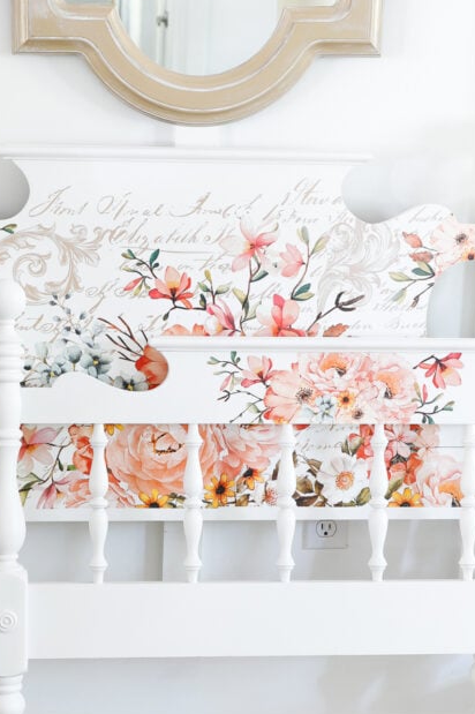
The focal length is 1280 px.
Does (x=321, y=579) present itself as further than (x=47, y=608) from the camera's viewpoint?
Yes

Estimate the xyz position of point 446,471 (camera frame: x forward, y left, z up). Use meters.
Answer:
(2.15, -0.35, -0.19)

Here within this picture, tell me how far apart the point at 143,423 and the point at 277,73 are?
593 millimetres

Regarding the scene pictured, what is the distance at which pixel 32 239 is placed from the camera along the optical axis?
2012 millimetres

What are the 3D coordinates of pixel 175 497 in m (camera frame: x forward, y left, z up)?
(2.08, 0.10, -0.23)

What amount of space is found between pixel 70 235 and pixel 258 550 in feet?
2.06

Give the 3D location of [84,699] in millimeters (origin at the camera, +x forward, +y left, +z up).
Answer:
(2159, 262, -588)

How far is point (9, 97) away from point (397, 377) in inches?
29.6

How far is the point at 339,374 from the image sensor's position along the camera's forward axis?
1.95 metres

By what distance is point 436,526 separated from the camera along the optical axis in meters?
2.22

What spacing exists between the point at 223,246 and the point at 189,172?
0.13 metres

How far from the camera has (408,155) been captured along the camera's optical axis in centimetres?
215

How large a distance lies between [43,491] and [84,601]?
0.85 feet

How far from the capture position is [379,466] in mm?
1953

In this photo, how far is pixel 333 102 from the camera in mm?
2114

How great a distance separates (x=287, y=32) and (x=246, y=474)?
70cm

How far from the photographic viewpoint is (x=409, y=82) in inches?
83.8

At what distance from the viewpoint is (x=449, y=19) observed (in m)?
2.13

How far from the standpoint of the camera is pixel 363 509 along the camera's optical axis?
6.97 feet
